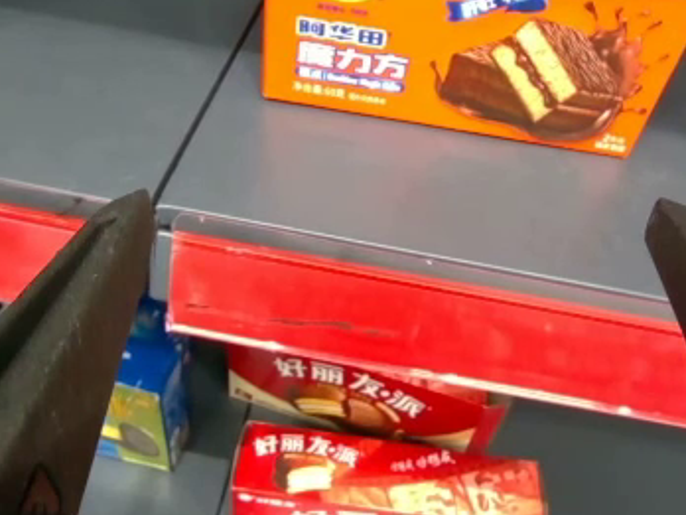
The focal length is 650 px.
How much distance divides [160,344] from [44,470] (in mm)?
504

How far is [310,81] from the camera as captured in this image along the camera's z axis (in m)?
0.298

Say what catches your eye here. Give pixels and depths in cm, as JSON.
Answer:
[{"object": "orange box", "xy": [491, 16], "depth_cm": 26.5}]

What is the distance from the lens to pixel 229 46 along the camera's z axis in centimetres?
34.0

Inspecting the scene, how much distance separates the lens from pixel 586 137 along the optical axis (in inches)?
11.83

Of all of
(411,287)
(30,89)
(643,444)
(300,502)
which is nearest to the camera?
(411,287)

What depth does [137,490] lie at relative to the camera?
24.28 inches

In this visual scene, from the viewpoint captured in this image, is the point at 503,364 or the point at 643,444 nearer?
the point at 503,364

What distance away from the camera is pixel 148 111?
29.6 cm

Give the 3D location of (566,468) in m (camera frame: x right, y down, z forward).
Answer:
(0.240, 0.226, 0.691)

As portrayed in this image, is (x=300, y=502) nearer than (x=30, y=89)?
No

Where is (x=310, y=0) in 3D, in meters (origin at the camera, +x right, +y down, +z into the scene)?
(-0.014, -0.109, 0.270)

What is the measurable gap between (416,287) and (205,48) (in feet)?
0.592

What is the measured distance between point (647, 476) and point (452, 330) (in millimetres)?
564

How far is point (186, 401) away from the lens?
2.023 ft

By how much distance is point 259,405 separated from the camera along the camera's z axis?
0.677 meters

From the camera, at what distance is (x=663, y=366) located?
0.251 m

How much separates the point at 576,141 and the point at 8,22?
11.57 inches
